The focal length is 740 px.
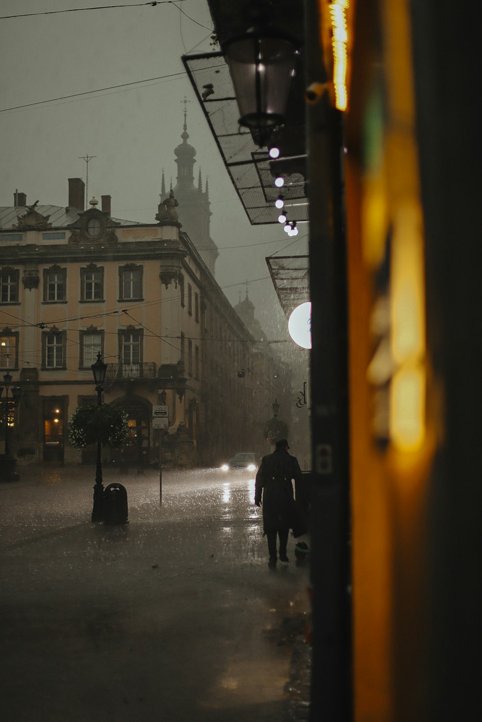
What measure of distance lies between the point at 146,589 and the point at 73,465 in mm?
36559

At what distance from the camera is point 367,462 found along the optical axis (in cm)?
178

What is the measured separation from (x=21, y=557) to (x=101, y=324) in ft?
119

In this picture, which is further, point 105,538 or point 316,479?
point 105,538

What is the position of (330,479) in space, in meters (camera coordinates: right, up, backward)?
(0.27, -0.35, -2.22)

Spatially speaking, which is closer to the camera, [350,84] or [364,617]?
[364,617]

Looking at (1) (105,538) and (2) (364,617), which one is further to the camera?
(1) (105,538)

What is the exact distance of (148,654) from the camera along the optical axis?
542 centimetres

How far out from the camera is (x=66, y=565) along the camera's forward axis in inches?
380

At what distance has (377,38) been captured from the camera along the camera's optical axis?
177cm

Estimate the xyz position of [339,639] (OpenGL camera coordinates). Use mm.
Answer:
(289, -822, -2193)

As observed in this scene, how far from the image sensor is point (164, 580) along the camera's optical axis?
843cm

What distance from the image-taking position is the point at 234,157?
27.3 ft

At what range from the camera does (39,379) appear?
4512 centimetres

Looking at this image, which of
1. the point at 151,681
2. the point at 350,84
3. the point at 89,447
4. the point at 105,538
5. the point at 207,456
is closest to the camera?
the point at 350,84

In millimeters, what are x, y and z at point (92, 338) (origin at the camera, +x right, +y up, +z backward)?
(-9103, 1362, -45750)

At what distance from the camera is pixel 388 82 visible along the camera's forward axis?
65.5 inches

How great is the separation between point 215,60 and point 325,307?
461cm

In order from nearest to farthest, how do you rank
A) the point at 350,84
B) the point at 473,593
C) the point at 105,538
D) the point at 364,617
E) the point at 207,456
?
the point at 473,593 → the point at 364,617 → the point at 350,84 → the point at 105,538 → the point at 207,456

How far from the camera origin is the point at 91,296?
1823 inches

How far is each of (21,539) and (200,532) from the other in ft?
9.94

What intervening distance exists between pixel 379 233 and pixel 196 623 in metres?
5.32

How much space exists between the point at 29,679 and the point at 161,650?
1039mm
